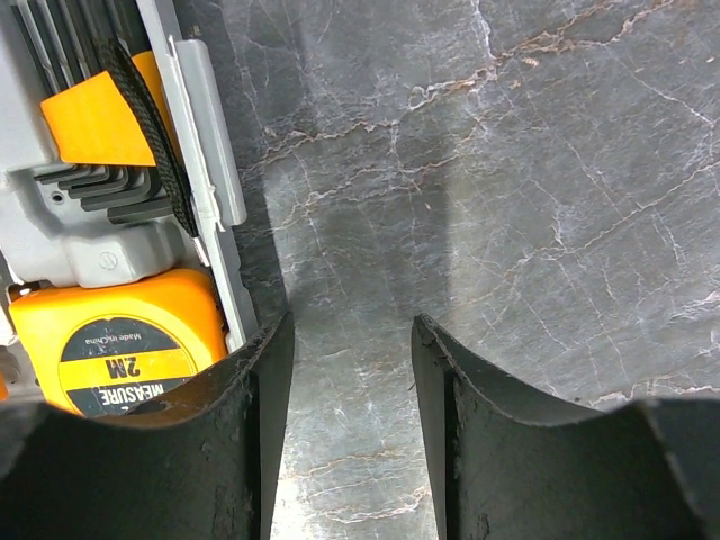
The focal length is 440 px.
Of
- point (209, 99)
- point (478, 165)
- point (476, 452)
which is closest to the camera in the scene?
point (476, 452)

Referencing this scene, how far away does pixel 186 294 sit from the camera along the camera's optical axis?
12.7 cm

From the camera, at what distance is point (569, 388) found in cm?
16.6

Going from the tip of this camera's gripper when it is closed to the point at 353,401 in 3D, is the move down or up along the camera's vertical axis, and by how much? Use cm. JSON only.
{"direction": "down", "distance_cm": 3.2}

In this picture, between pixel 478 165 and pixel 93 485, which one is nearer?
pixel 93 485

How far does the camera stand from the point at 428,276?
15.0cm

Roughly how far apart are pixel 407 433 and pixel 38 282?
13.8 centimetres

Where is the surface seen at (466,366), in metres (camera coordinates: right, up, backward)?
(0.024, -0.021, -0.098)

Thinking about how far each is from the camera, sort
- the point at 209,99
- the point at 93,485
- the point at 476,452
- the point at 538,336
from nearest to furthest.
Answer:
the point at 93,485, the point at 476,452, the point at 209,99, the point at 538,336

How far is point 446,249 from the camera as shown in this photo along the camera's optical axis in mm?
147

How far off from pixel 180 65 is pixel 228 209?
3.8 centimetres

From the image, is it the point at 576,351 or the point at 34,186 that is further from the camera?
the point at 576,351

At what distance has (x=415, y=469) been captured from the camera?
7.06 inches

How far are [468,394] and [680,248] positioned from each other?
4.47 inches

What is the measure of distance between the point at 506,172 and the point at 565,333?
0.063m

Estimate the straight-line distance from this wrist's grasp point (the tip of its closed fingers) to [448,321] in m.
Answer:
0.035

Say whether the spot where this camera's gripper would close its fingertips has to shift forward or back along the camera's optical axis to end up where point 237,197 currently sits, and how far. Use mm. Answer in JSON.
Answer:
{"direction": "back", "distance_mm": 27}

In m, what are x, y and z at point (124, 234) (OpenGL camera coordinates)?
(-0.067, 0.011, -0.125)

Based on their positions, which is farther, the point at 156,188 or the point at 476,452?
the point at 156,188

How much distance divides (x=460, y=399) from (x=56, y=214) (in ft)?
0.408

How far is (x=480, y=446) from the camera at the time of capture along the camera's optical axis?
0.068 metres

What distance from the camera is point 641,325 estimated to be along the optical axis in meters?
0.157

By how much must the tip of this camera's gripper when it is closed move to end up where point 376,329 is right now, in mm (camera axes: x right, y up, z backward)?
(9, -3, -8)

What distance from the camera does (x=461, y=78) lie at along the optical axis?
129 millimetres

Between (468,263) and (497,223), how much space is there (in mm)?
16

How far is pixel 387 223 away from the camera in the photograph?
0.144 meters

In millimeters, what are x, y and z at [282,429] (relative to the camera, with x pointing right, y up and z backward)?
(-21, -44, -122)
